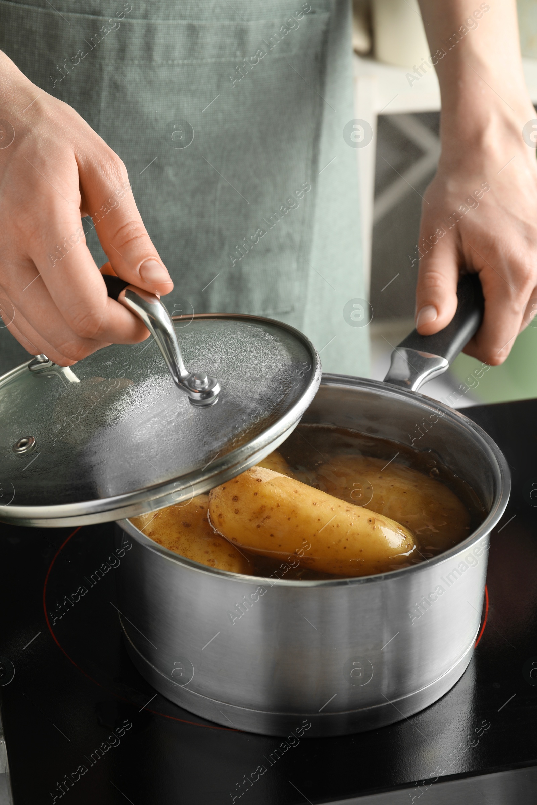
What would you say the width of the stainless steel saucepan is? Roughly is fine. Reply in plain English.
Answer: Edge to edge, the stainless steel saucepan spans 16 centimeters.
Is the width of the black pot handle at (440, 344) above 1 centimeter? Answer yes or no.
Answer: Yes
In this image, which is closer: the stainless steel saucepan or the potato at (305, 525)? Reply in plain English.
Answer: In this photo, of the stainless steel saucepan and the potato at (305, 525), the one closer to the camera is the stainless steel saucepan.
